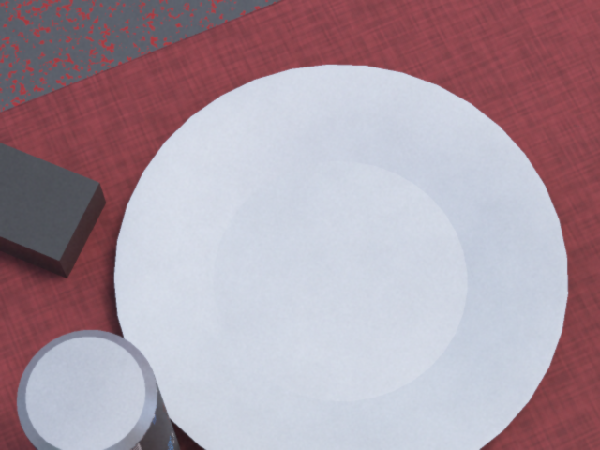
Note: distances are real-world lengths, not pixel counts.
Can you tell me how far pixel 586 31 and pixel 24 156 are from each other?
29.0 centimetres

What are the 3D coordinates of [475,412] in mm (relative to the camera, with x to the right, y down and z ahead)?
(80, 85, 685)

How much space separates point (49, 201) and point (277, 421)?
0.15m

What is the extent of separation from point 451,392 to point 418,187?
10.5 centimetres

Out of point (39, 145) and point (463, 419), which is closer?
point (463, 419)

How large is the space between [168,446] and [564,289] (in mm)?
204

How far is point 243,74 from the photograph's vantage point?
0.76 m

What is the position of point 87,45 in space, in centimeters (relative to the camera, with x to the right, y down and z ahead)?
(-25.3, -21.4, 179.9)

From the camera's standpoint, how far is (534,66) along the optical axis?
2.508 ft

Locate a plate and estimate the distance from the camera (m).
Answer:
[342,267], 0.722 m

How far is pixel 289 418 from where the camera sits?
0.69 m

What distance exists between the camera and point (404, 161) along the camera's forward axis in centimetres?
73.9

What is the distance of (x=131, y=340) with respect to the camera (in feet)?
2.27

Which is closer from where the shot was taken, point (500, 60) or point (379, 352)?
point (379, 352)

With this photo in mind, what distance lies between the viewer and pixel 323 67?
0.74m

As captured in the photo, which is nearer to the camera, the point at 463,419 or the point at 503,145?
the point at 463,419

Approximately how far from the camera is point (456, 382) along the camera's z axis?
27.38 inches

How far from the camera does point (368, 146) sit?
74.1 cm
